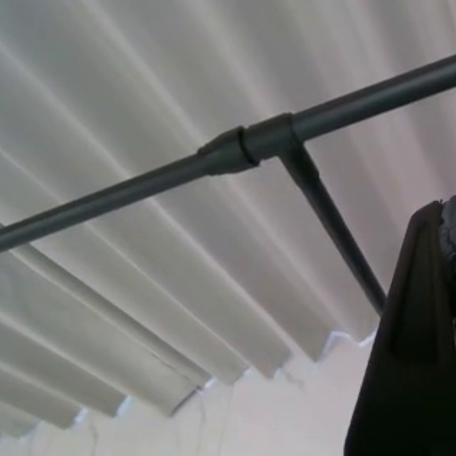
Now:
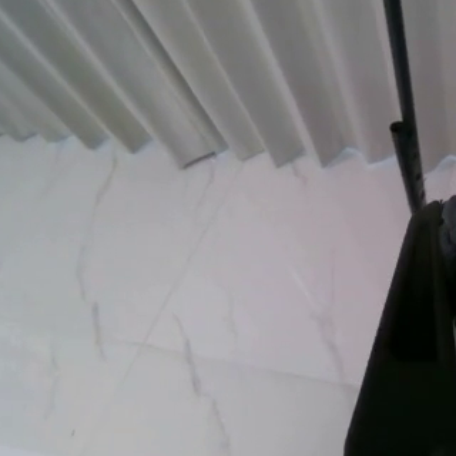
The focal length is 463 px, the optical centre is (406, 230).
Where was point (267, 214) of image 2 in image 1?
[272, 436]
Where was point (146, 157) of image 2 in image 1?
[126, 416]
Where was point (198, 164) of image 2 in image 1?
[185, 405]
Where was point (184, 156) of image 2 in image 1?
[168, 402]
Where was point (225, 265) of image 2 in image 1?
out of view
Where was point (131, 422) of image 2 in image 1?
out of view
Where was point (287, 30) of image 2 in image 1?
[240, 254]
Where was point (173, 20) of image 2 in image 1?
[125, 284]
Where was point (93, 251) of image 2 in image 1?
out of view
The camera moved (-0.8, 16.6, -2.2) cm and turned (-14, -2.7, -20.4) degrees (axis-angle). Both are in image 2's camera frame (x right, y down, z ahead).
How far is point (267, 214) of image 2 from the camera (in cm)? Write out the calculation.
In image 1: (272, 436)
Lens distortion: small
Corrected for the turn = (272, 436) rotated by (14, 2.7, 20.4) degrees = (263, 262)
Disparity in y = 262 - 214 = 48 px
Pixels from centre = 262 - 230 = 32 px
Depth = (focal length × move down - pixels from centre × move ahead) / disparity = (463 × 16.6 - 32 × (-2.2)) / 48 = (7685.8 - (-70.4)) / 48 = 7756.2 / 48 = 161.6 cm
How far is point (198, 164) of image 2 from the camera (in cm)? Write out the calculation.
In image 1: (185, 405)
Lens distortion: small
Corrected for the turn = (185, 405) rotated by (14, 2.7, 20.4) degrees = (194, 207)
Disparity in y = 207 - 164 = 43 px
Pixels from centre = 207 - 230 = -23 px
Depth = (focal length × move down - pixels from centre × move ahead) / disparity = (463 × 16.6 - (-23) × (-2.2)) / 43 = (7685.8 - 50.6) / 43 = 7635.2 / 43 = 177.6 cm
